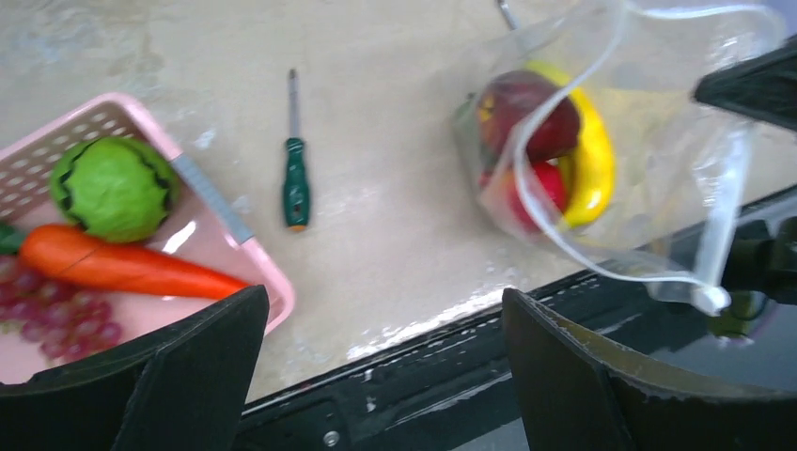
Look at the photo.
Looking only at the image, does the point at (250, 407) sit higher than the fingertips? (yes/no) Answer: No.
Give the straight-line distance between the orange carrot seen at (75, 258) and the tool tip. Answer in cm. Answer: 29.4cm.
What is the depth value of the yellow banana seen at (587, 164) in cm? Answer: 35.2cm.
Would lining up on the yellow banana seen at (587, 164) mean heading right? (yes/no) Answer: Yes.
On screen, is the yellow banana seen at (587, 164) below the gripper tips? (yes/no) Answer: No.
